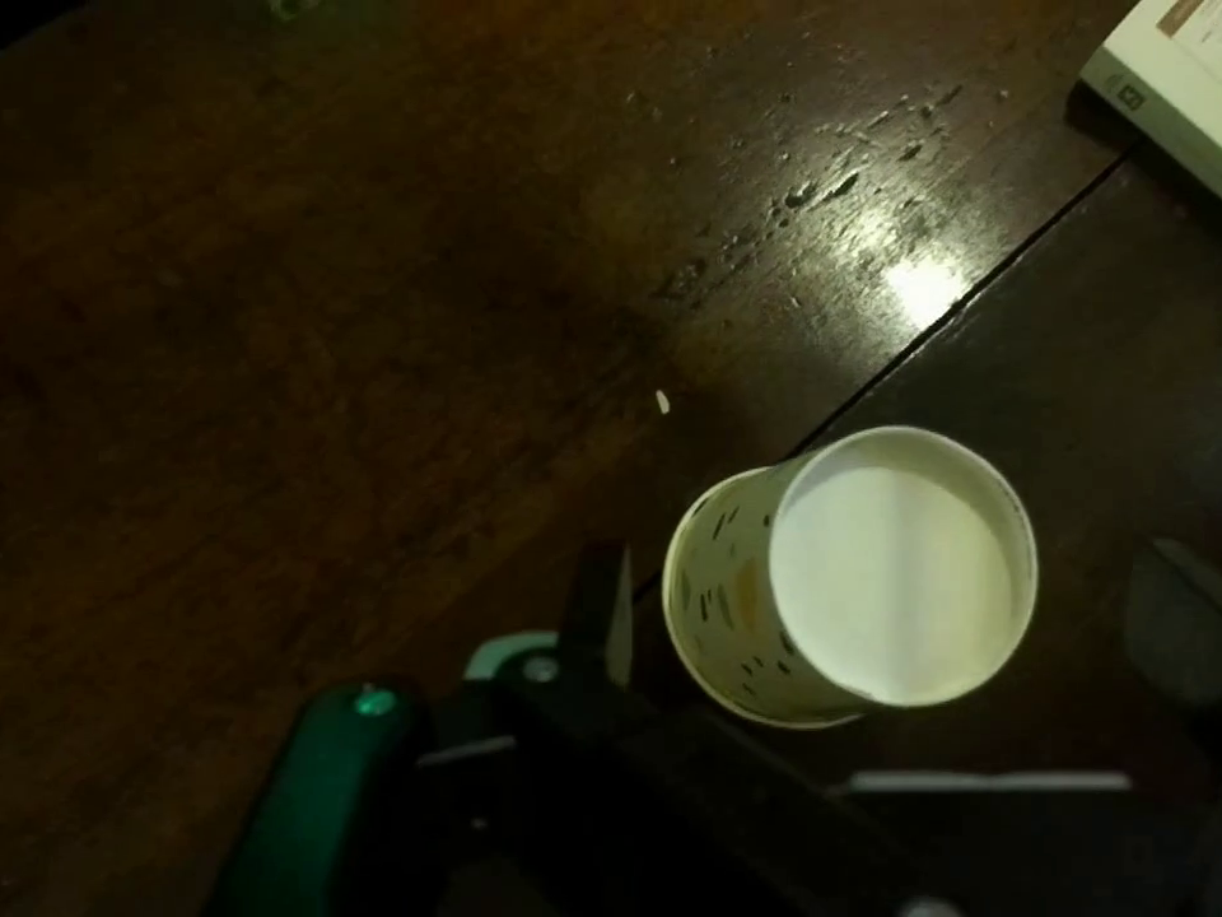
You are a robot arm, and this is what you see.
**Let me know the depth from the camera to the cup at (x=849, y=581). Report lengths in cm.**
roughly 19.8 centimetres

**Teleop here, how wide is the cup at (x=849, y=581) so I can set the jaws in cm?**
roughly 5.5 centimetres

